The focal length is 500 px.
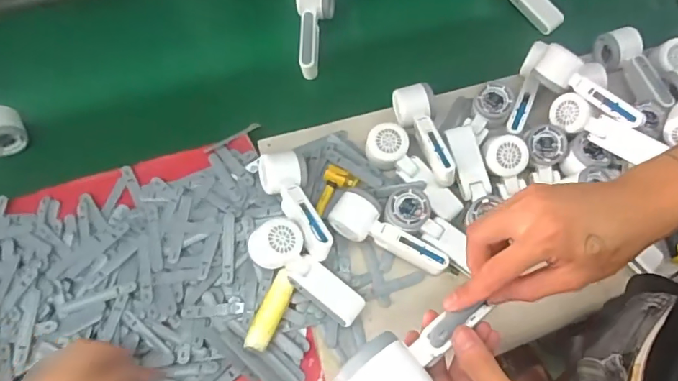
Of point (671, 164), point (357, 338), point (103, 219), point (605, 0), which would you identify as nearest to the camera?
point (671, 164)

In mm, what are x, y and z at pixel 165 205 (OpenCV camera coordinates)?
(-235, 22, 726)

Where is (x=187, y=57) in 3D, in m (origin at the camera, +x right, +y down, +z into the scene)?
(-0.242, -0.217, 0.854)

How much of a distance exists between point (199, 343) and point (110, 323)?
11.8 centimetres

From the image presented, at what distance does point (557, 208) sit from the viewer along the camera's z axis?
1.112 ft

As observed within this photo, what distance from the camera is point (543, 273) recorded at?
0.356 m

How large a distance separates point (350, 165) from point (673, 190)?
1.470 feet

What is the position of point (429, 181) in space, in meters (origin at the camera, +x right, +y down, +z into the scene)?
(0.128, -0.013, 0.695)

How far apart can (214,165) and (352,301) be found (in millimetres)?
280

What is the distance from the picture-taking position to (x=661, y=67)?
719 mm

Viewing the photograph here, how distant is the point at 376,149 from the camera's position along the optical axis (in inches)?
27.12

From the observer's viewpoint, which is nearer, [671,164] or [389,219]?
[671,164]

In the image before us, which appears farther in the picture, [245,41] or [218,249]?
[245,41]

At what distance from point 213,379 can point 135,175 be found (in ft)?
0.995

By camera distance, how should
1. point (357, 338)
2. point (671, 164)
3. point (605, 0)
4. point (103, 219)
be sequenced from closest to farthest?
1. point (671, 164)
2. point (357, 338)
3. point (103, 219)
4. point (605, 0)

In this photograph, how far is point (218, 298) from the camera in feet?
2.226

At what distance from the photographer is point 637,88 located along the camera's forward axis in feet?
2.293

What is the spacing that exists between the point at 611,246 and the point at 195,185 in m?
0.563

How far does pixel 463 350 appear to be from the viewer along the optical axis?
36.0 centimetres

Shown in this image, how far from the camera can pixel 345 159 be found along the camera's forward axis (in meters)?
0.728

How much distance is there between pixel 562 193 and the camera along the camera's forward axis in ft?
1.174

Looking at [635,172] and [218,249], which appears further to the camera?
[218,249]

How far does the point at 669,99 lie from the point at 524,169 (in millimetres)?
235
